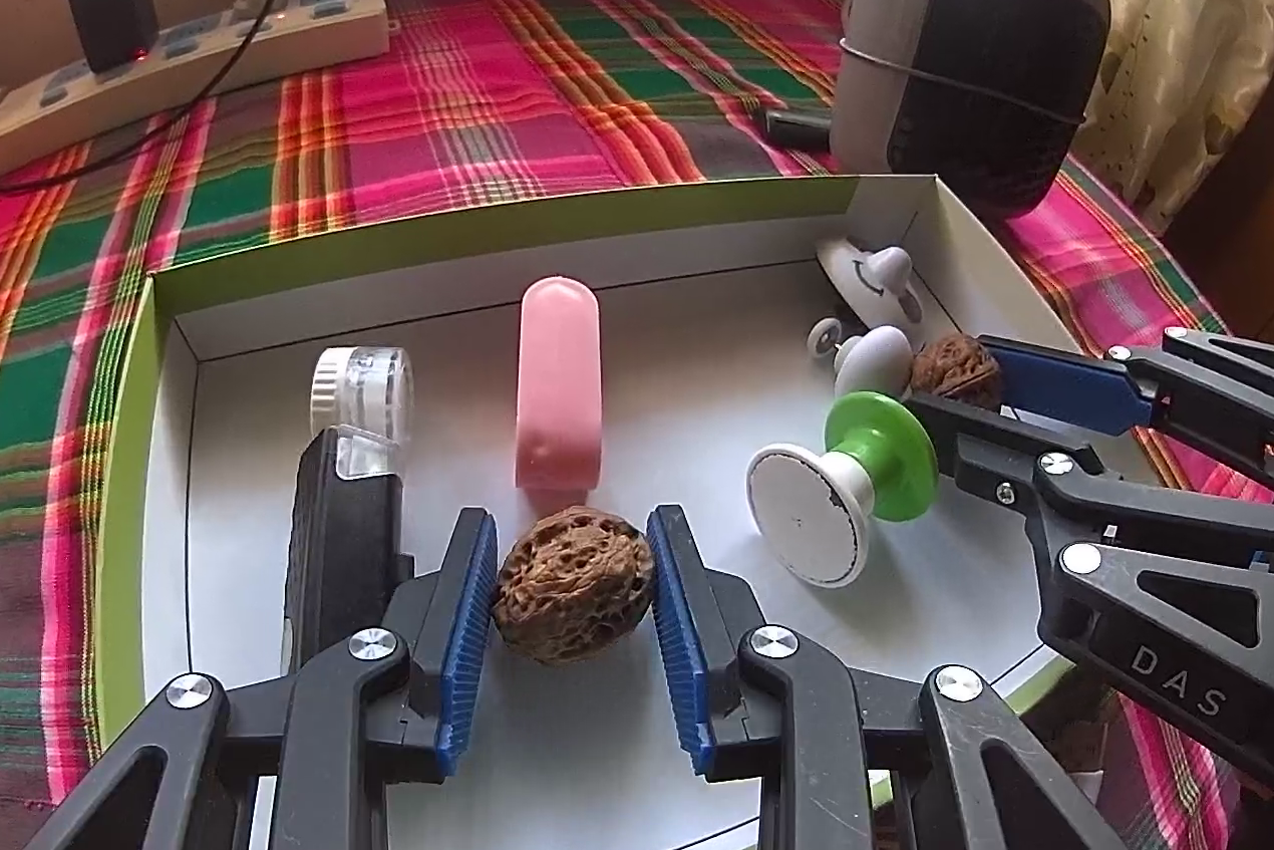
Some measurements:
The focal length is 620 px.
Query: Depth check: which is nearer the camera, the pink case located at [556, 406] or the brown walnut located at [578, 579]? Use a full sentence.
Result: For the pink case located at [556, 406] versus the brown walnut located at [578, 579], closer to the camera is the brown walnut.
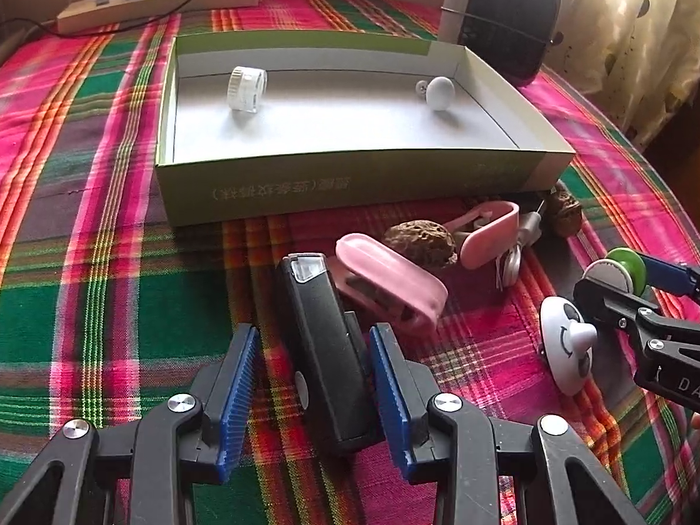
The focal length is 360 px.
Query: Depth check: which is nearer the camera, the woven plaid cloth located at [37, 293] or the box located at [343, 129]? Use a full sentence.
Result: For the woven plaid cloth located at [37, 293] versus the box located at [343, 129], closer to the camera is the woven plaid cloth.
